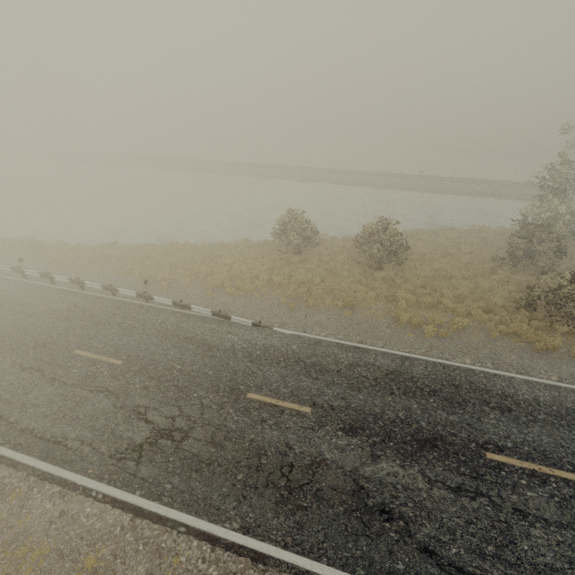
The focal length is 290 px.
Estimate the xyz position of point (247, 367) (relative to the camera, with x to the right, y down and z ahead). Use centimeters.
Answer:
(-152, 305, 1091)

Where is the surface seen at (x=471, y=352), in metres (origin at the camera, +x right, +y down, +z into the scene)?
(7.70, 2.73, 12.05)

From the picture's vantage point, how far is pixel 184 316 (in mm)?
13555

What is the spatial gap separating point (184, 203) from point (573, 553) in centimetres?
3293

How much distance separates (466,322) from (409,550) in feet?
30.3

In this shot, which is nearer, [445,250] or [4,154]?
[445,250]

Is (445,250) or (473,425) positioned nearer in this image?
(473,425)

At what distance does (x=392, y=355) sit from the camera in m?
11.6

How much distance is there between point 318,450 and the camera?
8.38 meters

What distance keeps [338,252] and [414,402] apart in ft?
38.4

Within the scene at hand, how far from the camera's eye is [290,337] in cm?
1245

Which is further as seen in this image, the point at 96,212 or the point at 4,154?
the point at 4,154

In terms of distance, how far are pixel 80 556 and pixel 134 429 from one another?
115 inches

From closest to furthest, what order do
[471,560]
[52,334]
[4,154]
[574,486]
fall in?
1. [471,560]
2. [574,486]
3. [52,334]
4. [4,154]

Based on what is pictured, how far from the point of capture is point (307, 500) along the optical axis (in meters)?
7.38

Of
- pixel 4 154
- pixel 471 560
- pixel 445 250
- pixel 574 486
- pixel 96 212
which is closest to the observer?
pixel 471 560

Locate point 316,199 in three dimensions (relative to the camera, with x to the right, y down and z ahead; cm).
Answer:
(319, -957, 3141)

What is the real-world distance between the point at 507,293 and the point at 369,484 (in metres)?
13.8

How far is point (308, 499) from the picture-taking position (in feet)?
24.3
